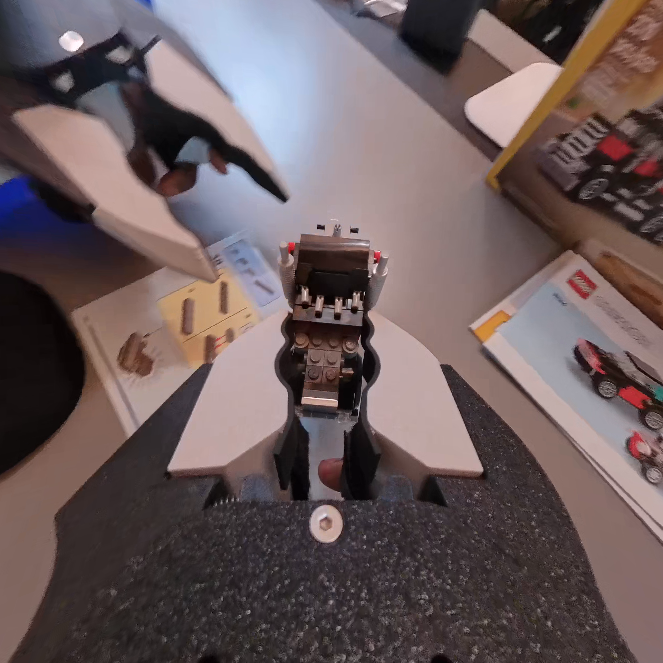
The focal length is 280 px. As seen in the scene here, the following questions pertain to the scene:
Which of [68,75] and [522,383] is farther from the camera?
[522,383]

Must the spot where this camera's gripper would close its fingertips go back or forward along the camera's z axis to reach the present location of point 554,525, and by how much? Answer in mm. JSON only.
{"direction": "back", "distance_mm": 91}

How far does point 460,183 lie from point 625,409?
0.217m

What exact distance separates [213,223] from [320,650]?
237mm

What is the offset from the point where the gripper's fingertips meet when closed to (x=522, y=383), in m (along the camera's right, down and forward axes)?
(0.134, 0.044, 0.047)

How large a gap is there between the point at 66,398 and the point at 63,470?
39 mm

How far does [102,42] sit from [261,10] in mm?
304

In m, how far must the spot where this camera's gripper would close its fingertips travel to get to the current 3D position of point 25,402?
0.167

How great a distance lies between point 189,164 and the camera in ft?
0.587

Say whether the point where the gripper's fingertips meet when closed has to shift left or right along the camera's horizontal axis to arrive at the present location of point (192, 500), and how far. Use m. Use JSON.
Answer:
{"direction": "left", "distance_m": 0.026}

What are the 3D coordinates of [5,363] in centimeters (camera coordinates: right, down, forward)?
(-17.8, 1.7, 15.2)

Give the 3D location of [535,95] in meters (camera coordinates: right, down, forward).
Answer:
(0.221, -0.257, 0.303)

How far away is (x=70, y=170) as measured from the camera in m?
0.115

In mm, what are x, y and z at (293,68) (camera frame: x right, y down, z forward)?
(-39, -272, 287)

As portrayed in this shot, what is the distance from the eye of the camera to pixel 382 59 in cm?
30.6

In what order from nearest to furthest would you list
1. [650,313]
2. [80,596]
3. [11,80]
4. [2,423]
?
1. [80,596]
2. [11,80]
3. [2,423]
4. [650,313]

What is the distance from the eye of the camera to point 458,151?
0.269 metres

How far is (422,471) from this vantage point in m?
0.063

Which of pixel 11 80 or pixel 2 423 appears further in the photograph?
pixel 2 423

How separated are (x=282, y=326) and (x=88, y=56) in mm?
148

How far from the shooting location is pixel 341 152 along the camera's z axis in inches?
10.01

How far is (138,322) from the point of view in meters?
0.185

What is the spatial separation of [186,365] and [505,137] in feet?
1.165

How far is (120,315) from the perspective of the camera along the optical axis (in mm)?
185

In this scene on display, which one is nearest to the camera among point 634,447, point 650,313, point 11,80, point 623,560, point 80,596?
point 80,596

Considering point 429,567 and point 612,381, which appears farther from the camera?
point 612,381

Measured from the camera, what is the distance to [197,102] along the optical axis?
0.146m
